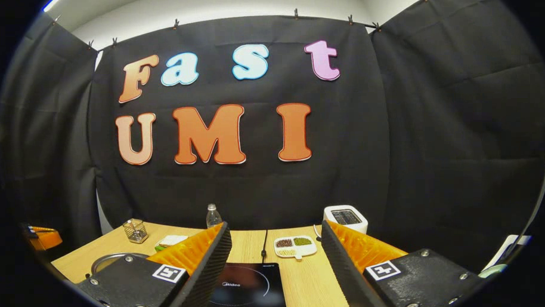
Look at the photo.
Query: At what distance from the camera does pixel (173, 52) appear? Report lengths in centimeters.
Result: 85.8 cm.
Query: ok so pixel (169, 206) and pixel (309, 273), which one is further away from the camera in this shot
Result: Pixel (169, 206).
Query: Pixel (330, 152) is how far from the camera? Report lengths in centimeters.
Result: 90.9 cm.
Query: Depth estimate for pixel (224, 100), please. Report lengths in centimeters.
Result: 88.5 cm.
